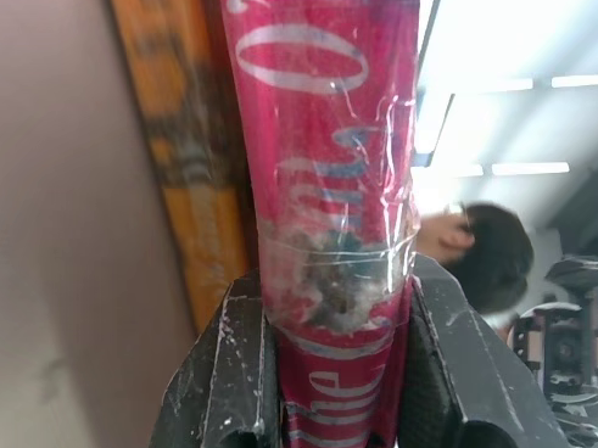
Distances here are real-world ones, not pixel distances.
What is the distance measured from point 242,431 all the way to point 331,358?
17 mm

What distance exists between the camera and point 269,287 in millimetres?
67

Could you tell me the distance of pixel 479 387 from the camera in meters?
0.060

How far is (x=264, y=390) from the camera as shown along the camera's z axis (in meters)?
0.061

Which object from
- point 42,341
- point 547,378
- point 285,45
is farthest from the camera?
point 547,378

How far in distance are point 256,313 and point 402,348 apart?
0.073 feet

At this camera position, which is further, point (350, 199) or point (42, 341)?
point (42, 341)

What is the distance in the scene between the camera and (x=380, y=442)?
7.6 centimetres

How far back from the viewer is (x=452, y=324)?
6.8 cm

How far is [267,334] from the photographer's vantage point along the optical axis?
0.068 m

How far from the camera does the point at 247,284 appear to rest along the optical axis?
7.6cm

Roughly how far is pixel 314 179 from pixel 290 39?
0.67 inches

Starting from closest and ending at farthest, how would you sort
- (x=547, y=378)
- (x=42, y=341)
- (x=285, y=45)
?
1. (x=285, y=45)
2. (x=42, y=341)
3. (x=547, y=378)

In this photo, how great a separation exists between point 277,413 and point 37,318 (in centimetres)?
4.8

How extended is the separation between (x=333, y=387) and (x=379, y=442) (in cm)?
1.5

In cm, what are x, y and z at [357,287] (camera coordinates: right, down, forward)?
(0.8, 0.9, 6.5)

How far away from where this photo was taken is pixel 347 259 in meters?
0.064

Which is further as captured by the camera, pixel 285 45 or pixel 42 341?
pixel 42 341

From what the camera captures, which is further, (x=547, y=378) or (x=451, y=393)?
(x=547, y=378)

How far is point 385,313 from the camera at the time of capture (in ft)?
0.219

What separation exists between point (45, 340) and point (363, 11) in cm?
7.6

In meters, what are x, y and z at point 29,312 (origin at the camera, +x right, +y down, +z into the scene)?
(-0.048, 0.016, 0.082)

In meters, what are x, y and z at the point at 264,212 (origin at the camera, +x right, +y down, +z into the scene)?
(-0.005, -0.002, 0.066)
